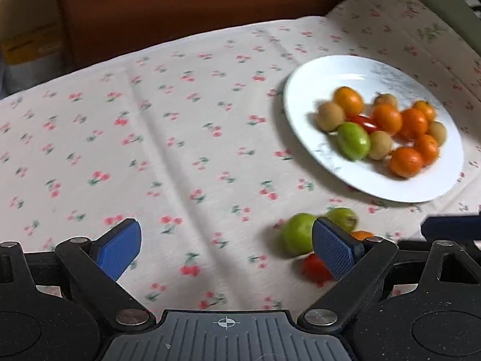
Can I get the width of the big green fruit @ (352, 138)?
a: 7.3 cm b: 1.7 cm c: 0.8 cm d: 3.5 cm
d
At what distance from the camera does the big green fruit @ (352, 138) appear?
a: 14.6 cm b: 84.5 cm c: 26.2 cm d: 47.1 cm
c
